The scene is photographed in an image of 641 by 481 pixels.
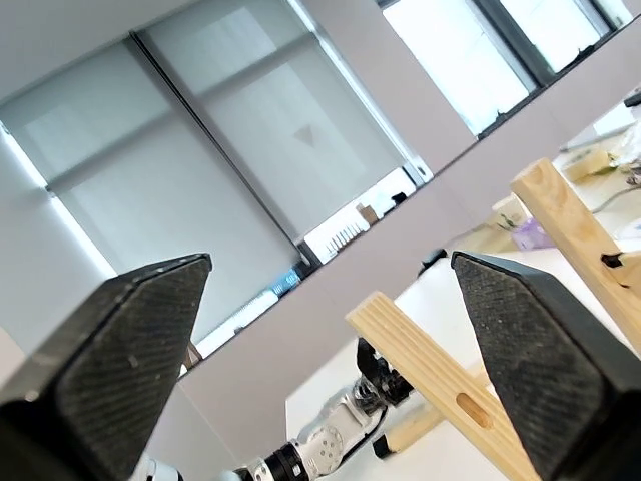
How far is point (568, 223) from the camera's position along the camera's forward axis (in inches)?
10.10

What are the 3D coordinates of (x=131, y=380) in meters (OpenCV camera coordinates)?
(-0.039, 0.026, 0.060)

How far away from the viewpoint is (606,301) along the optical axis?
247mm

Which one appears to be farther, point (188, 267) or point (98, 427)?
point (188, 267)

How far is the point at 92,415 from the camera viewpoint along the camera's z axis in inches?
2.00

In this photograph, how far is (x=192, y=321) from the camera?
0.085 meters

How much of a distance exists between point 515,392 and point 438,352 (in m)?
0.176

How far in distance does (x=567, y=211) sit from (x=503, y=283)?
249 mm

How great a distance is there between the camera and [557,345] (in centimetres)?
5.7

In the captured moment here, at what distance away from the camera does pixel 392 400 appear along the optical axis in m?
0.423

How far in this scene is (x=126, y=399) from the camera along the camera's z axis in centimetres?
5.8

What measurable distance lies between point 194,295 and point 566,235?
11.46 inches

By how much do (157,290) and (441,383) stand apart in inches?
8.76

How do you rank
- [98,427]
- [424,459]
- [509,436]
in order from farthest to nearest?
[424,459], [509,436], [98,427]

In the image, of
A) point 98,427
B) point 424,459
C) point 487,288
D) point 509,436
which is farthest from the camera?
point 424,459

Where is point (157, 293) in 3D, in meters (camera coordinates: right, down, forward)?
(-0.039, 0.010, 0.069)

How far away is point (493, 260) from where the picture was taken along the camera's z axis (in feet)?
0.264

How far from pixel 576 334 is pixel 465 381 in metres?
0.205

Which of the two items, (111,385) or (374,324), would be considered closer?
(111,385)

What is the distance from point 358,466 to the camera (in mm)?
467

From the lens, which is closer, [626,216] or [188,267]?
[188,267]

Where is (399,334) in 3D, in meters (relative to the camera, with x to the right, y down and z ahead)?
(0.056, 0.067, 0.237)
